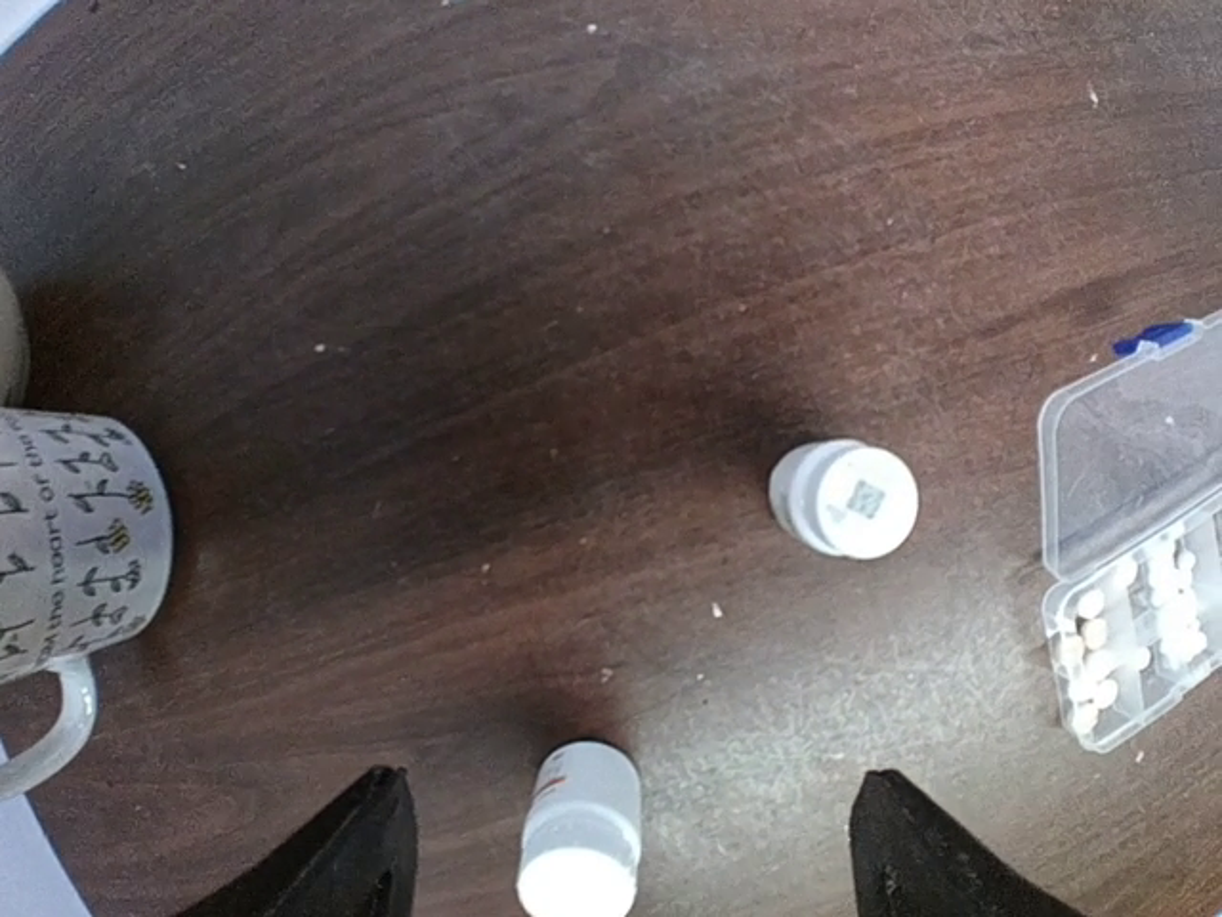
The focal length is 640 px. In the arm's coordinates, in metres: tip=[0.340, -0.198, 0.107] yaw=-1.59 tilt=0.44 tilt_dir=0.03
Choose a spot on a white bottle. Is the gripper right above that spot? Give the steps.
White bottle: pixel (583, 822)
Where the gripper would land: (642, 655)
Offset right in the picture ≈ -0.014 m
Offset up in the picture ≈ -0.033 m
Picture right, in the arm's axes = (cos(yaw), sin(yaw)) = (cos(-1.59), sin(-1.59)) = (-0.019, -1.000)
Picture up, in the arm's axes = (-sin(yaw), cos(yaw)) = (1.000, -0.019)
Move = offset right × picture right + offset up × picture up = -0.014 × (-0.019, -1.000) + (-0.033) × (1.000, -0.019) = (-0.033, 0.015) m
New position = tip + move = (0.340, -0.198) + (-0.033, 0.015) = (0.307, -0.183) m
Length of the move = √((-0.033)² + 0.015²) = 0.036 m
Lined up (within 0.02 m)? 0.036 ≥ 0.02, so no
